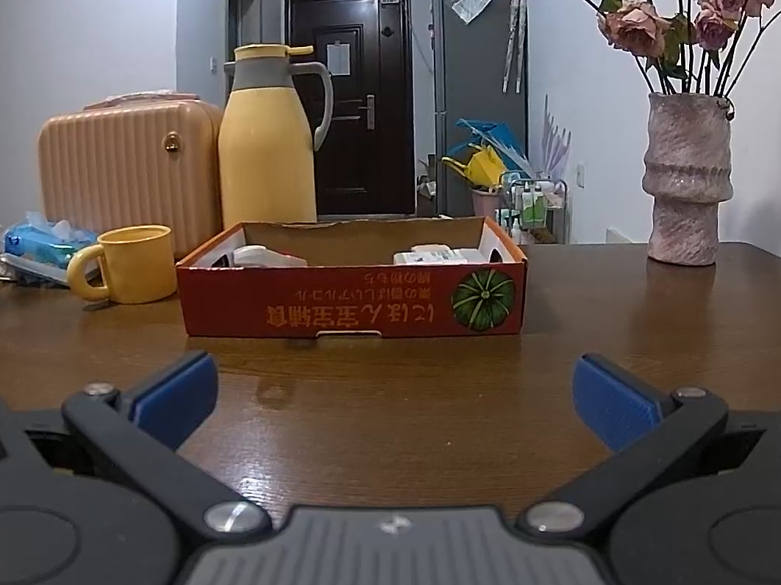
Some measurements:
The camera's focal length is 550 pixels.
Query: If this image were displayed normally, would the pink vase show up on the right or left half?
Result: right
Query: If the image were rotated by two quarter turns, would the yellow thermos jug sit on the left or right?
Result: right
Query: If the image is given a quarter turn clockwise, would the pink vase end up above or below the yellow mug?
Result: below
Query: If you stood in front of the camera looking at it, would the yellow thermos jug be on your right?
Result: yes
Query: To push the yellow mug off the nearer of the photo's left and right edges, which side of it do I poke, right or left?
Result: right
